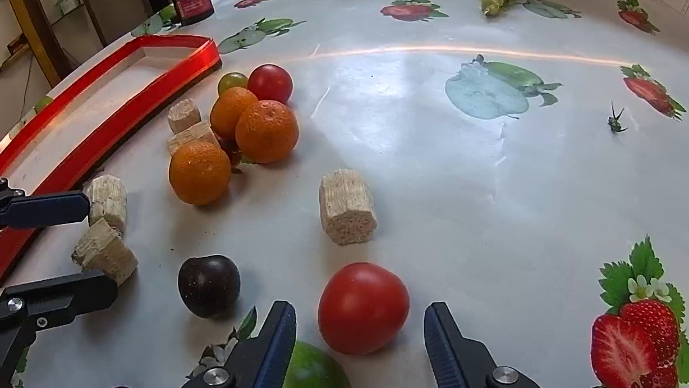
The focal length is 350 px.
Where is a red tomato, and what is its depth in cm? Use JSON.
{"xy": [363, 306], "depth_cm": 11.4}
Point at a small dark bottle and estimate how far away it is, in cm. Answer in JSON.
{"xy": [191, 0], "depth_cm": 39.3}
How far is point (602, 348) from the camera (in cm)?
11.2
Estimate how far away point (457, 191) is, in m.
0.171
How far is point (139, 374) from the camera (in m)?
0.126
